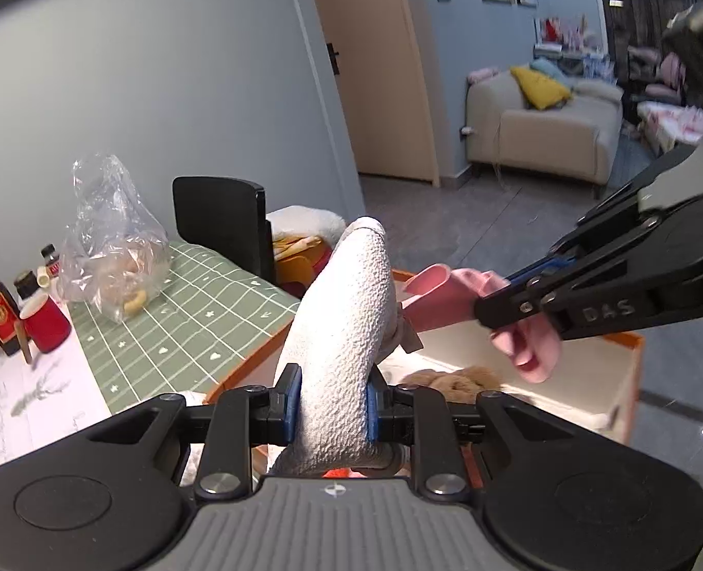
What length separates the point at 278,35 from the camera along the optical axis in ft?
3.652

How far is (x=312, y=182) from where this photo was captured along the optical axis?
1.423 metres

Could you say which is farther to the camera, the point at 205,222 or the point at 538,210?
the point at 538,210

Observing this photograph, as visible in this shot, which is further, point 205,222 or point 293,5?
point 293,5

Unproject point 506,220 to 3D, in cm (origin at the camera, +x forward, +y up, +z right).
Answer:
(201.4, 35.9, 86.6)

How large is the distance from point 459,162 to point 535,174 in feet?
1.852

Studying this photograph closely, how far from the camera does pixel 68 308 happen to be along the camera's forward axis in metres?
0.715

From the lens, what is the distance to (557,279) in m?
0.140

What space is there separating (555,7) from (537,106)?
2480mm

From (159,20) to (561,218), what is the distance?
6.852 feet

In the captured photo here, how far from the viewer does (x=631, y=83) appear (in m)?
3.128

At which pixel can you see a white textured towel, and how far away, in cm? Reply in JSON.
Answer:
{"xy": [348, 328], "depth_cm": 13.3}

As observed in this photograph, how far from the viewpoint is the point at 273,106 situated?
1.190 metres

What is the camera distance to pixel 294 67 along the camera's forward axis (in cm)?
120.3

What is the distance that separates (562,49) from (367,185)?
2.849 metres

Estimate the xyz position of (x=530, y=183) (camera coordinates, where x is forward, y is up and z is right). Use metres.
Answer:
(2.302, 0.673, 1.192)

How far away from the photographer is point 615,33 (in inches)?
119.59

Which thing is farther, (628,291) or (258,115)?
(258,115)
